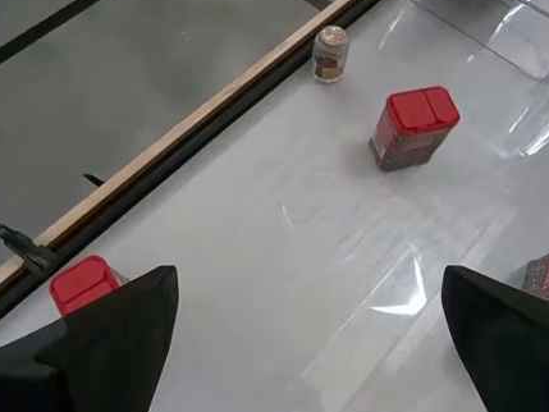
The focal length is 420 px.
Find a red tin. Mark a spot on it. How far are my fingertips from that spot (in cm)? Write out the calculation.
Where the fingertips would meet: at (315, 287), depth: about 11.0 cm
Red tin: at (83, 285), depth: about 33.2 cm
Forward = object depth - fingertip depth = 33.2 - 11.0 = 22.2 cm
Right of the fingertips: about -16.5 cm
Down from the fingertips: about 3.8 cm
Distance = sqrt(forward^2 + right^2 + down^2) = sqrt(22.2^2 + (-16.5)^2 + 3.8^2) = 27.9 cm
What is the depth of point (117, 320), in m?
0.07
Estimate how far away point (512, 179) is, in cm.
46.9
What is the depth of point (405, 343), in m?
0.40
